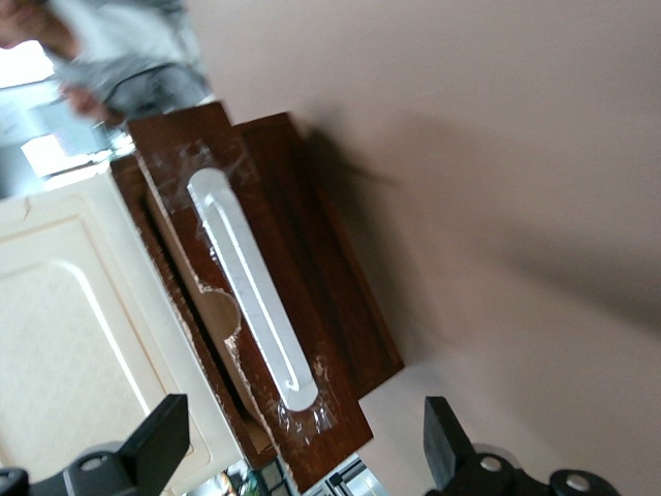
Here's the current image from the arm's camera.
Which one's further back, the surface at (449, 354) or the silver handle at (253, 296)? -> Farther: the surface at (449, 354)
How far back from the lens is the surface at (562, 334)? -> Close to 282 mm.
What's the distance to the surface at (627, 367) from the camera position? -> Depth: 250 mm.
